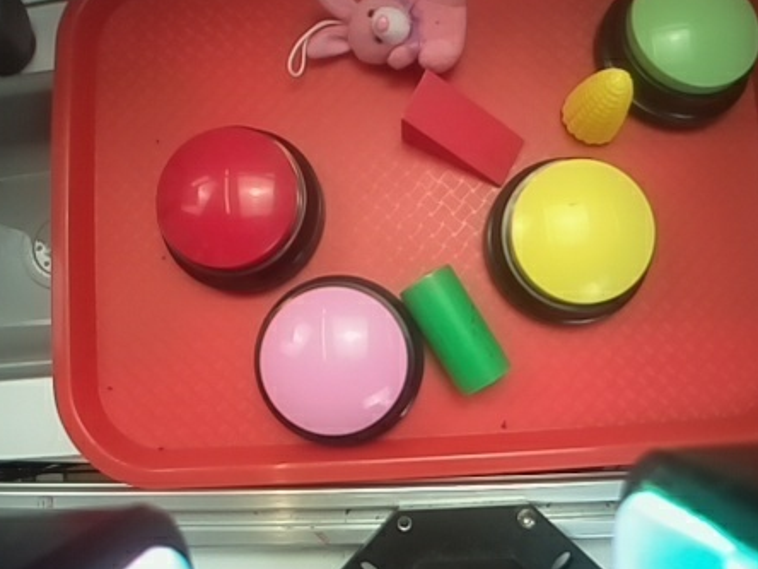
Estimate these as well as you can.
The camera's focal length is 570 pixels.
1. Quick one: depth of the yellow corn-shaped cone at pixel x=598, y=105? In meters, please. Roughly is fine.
0.28 meters.
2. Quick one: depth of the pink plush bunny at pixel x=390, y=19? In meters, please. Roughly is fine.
0.28 meters.
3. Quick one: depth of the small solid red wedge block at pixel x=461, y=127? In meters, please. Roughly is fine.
0.29 meters.
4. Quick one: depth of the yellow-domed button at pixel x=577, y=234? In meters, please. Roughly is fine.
0.27 meters.
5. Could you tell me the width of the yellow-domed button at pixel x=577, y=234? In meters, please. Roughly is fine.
0.07 meters.
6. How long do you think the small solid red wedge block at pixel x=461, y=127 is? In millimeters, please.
64 millimeters.
